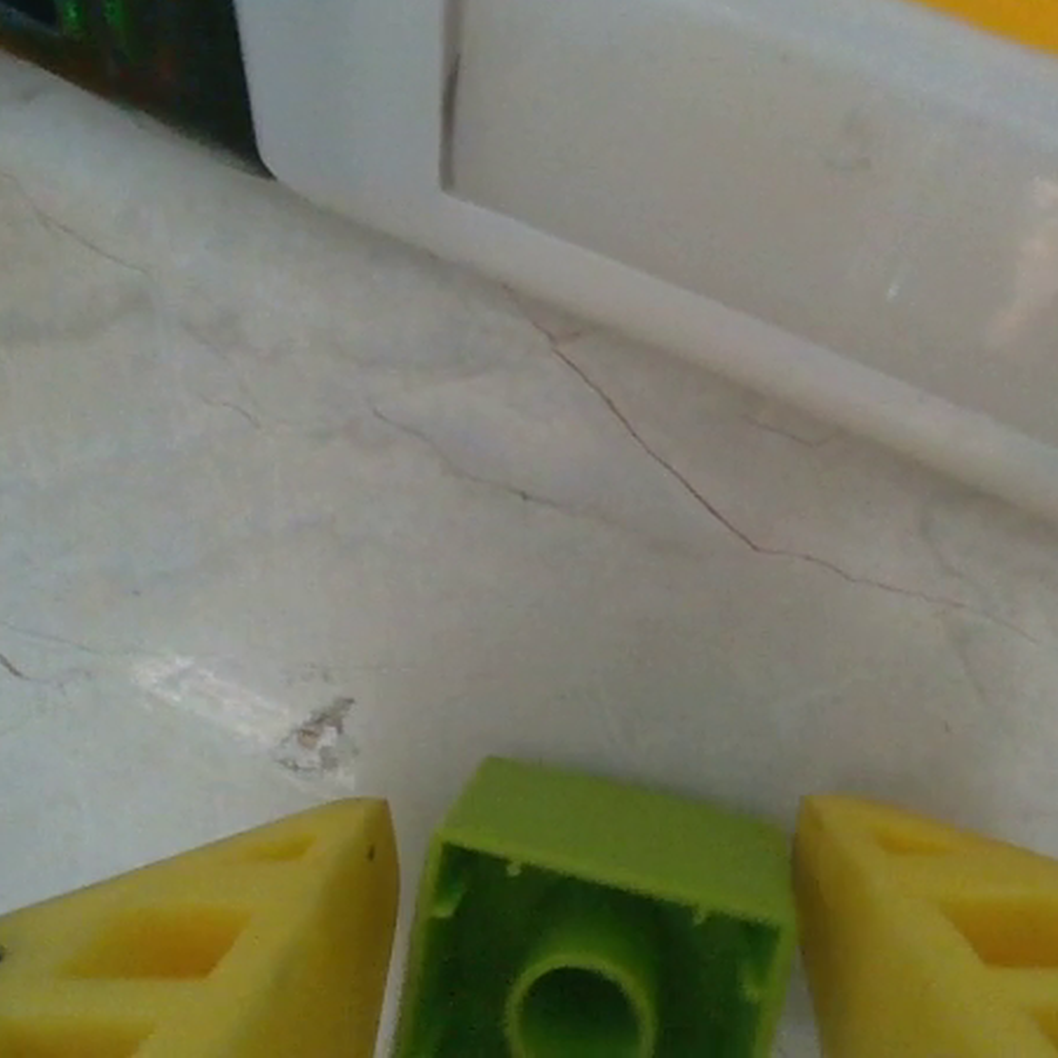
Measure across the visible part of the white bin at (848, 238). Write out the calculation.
Physical size ≈ 2.5 cm
Edge pixels: (741, 382), (905, 3)
Apparent size = sqrt((905 - 741)^2 + (382 - 3)^2) = 413 px
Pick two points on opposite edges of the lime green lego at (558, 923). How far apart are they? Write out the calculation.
Physical size ≈ 3.2 cm
Edge pixels: (418, 903), (792, 958)
Apparent size = sqrt((792 - 418)^2 + (958 - 903)^2) = 378 px
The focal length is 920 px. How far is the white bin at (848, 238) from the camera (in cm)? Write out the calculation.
Depth = focal length * physical size / apparent size = 920 * 2.5 / 413 = 5.6 cm
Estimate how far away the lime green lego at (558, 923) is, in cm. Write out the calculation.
Depth = focal length * physical size / apparent size = 920 * 3.2 / 378 = 7.8 cm
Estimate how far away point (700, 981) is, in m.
0.087
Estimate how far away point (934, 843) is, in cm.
7.8
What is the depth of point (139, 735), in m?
0.108
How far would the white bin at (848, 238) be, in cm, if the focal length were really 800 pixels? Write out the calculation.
Depth = focal length * physical size / apparent size = 800 * 2.5 / 413 = 4.8 cm
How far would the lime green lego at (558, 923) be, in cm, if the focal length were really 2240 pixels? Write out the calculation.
Depth = focal length * physical size / apparent size = 2240 * 3.2 / 378 = 19.0 cm
